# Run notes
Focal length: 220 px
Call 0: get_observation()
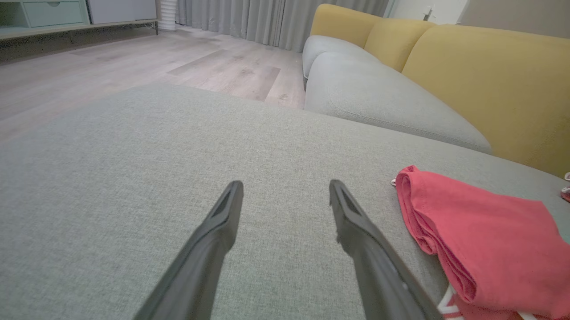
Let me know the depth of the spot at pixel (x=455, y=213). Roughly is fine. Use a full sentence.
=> From the viewpoint of this photo, the spot at pixel (x=455, y=213) is 21 centimeters away.
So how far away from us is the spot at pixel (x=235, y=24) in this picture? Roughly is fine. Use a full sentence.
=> The picture puts the spot at pixel (x=235, y=24) at a depth of 323 centimeters.
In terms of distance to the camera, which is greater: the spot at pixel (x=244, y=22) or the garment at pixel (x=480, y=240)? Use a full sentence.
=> Depth comparison of the spot at pixel (x=244, y=22) and the garment at pixel (x=480, y=240): the farther is the spot at pixel (x=244, y=22).
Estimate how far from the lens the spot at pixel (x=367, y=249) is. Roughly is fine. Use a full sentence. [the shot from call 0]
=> The spot at pixel (x=367, y=249) is at a depth of 7 centimeters.
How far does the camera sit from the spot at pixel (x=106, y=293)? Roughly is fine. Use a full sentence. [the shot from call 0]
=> The depth of the spot at pixel (x=106, y=293) is 14 centimeters.
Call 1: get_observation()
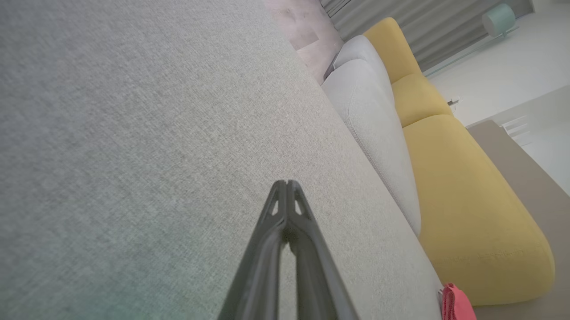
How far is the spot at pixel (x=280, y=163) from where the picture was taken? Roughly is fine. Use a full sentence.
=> The spot at pixel (x=280, y=163) lies at roughly 20 centimeters from the camera.
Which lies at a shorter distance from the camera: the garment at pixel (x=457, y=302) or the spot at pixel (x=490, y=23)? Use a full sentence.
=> For the garment at pixel (x=457, y=302) versus the spot at pixel (x=490, y=23), closer to the camera is the garment at pixel (x=457, y=302).
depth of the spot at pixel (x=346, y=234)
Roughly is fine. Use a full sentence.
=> The spot at pixel (x=346, y=234) has a depth from the camera of 23 centimeters.
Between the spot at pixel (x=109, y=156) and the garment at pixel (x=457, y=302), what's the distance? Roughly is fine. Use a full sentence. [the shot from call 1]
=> The vector from the spot at pixel (x=109, y=156) to the garment at pixel (x=457, y=302) has a length of 58 centimeters.
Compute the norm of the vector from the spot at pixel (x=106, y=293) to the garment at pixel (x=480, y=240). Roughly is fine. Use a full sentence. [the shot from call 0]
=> The spot at pixel (x=106, y=293) and the garment at pixel (x=480, y=240) are 29 centimeters apart.
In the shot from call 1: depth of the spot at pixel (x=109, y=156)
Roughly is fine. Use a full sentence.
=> The spot at pixel (x=109, y=156) appears at a camera distance of 11 centimeters.
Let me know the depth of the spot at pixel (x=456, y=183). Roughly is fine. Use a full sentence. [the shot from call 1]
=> The distance between the lens and the spot at pixel (x=456, y=183) is 91 centimeters.
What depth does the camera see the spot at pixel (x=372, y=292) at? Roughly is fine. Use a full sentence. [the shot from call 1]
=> Relative to the camera, the spot at pixel (x=372, y=292) sits at a depth of 24 centimeters.
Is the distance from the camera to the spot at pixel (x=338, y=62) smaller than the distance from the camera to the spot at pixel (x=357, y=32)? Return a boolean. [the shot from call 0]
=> true
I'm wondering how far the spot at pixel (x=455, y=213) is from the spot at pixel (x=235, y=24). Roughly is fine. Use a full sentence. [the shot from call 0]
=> In the real scene, the spot at pixel (x=235, y=24) and the spot at pixel (x=455, y=213) are separated by 386 centimeters, point to point.
